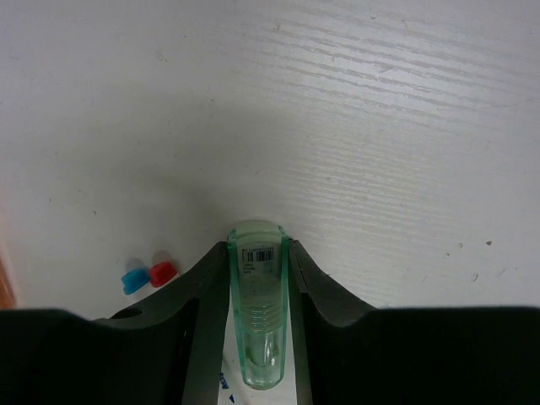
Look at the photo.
Input: How do the spot at pixel column 183, row 309 and the spot at pixel column 264, row 240 compare, which is closer to the camera?
Output: The spot at pixel column 183, row 309 sits closer.
Input: How far apart are the tabletop at column 380, row 126 and the spot at pixel column 264, row 240 in real space, point to point?
Output: Looks like 6.7 centimetres.
Input: How far does the tabletop at column 380, row 126 lie from the point of view of this shot?
Output: Around 13.6 centimetres.
Input: what depth is the spot at pixel column 112, row 177 at
Output: The depth is 14.3 centimetres.
Input: how much further is the spot at pixel column 120, row 293 than the spot at pixel column 207, row 113 from the cam
Output: by 2.3 centimetres
Input: From this vantage point, how far off is the spot at pixel column 96, row 265?
Output: The spot at pixel column 96, row 265 sits about 15.4 centimetres away.
